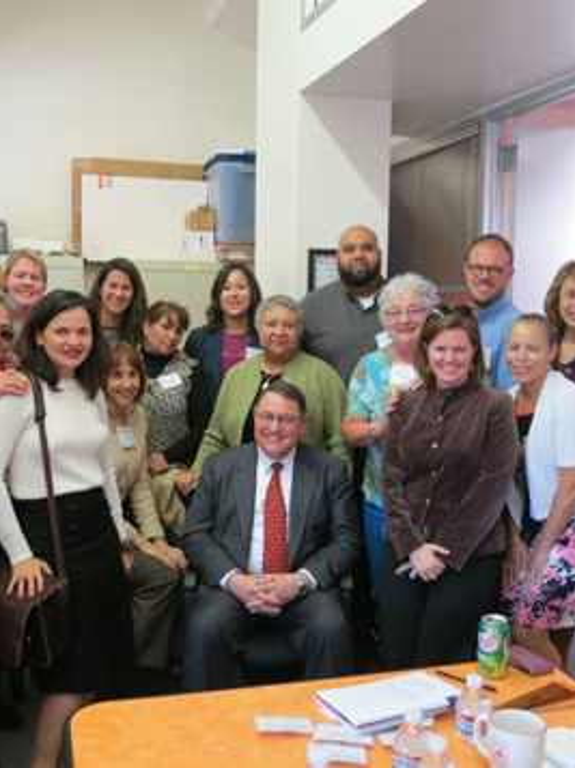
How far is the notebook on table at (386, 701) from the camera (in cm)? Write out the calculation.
Opposite edges: (327, 714), (458, 688)
Physical size ≈ 28.1 cm
Size in pixels = √((458 - 327)² + (714 - 688)²) = 134 px
Focal length ≈ 780 px
Distance from the camera = focal length · physical size / size in pixels = 780 · 28.1 / 134 = 163.6 cm
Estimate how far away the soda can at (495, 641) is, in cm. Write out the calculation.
Opposite edges: (495, 613), (491, 678)
Physical size ≈ 15.0 cm
Size in pixels = √((495 - 491)² + (678 - 613)²) = 65 px
Distance from the camera = focal length · physical size / size in pixels = 780 · 15.0 / 65 = 180.0 cm
